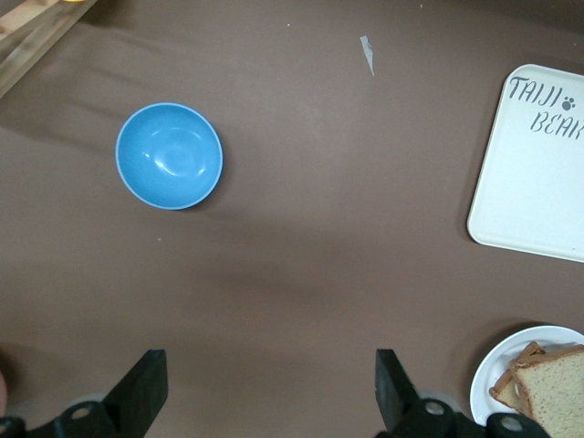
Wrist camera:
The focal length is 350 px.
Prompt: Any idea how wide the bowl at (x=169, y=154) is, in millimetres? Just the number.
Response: 132

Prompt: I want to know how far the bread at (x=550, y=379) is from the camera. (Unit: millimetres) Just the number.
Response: 525

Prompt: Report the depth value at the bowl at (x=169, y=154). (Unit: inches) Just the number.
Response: 19.1

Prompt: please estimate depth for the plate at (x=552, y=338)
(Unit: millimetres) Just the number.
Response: 554

